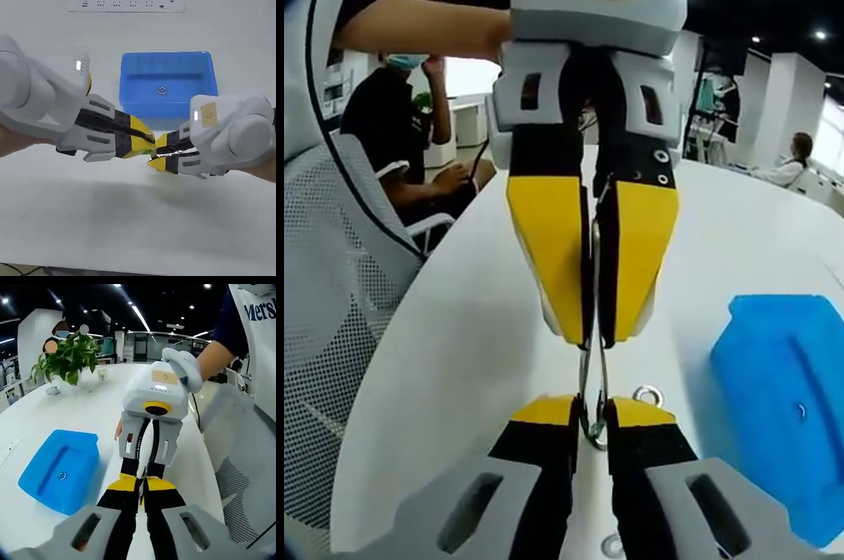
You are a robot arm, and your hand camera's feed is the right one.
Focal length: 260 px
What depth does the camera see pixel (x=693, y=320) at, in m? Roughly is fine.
0.19
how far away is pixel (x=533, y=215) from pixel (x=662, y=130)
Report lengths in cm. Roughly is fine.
6
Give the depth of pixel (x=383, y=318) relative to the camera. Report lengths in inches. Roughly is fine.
8
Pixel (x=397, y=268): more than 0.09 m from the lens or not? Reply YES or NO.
YES
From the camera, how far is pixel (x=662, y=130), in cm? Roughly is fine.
8
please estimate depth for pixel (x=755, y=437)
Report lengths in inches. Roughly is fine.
4
